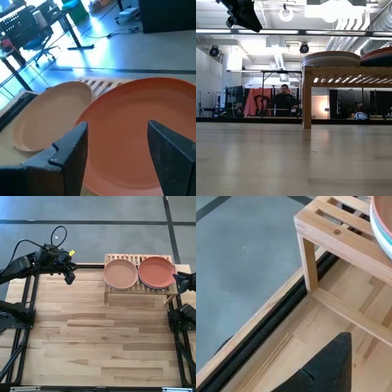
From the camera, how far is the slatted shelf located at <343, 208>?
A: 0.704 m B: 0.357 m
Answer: B
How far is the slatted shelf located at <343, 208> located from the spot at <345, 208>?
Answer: 0.003 m.
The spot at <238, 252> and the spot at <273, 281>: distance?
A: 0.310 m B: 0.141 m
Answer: A
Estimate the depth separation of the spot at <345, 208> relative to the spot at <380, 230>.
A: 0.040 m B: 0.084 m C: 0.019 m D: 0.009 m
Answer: B
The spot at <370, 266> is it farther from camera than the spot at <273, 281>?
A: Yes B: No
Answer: B
